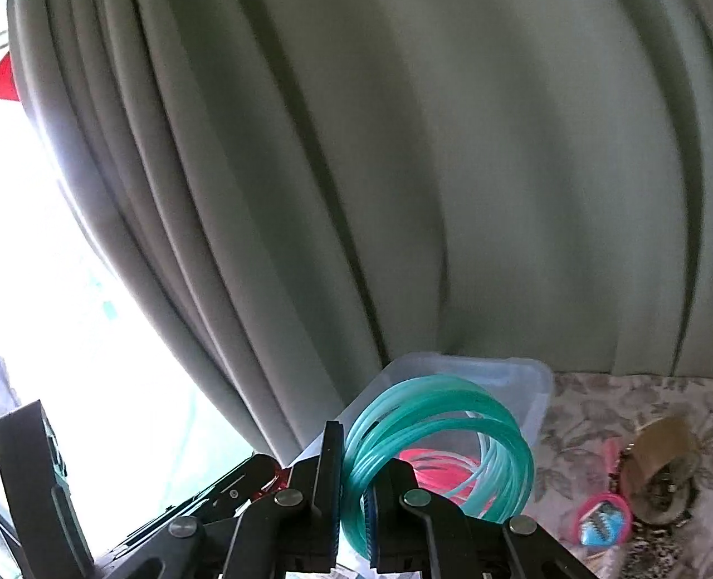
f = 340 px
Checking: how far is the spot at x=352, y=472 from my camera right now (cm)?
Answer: around 8.7 cm
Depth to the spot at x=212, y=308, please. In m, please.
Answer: around 0.339 m
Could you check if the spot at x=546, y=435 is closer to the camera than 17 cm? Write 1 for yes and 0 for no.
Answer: 0
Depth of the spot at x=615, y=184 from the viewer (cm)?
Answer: around 29.7 cm
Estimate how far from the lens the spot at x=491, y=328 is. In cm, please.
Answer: around 50.4 cm
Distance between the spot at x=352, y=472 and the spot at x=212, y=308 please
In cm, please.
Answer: around 29.5 cm
